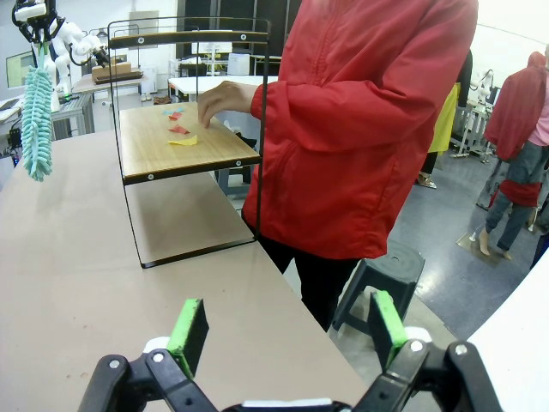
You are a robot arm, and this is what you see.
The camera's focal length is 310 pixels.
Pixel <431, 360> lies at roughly 9 cm from the camera.
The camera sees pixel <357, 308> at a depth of 140 cm.
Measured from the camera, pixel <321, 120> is 43 cm away.
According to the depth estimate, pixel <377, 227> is 56 cm from the camera.
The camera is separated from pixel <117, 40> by 28 cm.
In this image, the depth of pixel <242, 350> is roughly 36 cm.
